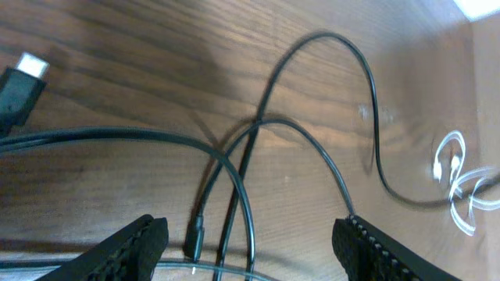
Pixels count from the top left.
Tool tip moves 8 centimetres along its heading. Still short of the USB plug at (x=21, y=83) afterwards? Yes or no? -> No.
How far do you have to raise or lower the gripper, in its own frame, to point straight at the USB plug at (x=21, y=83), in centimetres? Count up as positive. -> 4.6
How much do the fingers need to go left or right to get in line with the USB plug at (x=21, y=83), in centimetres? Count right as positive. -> -10.1
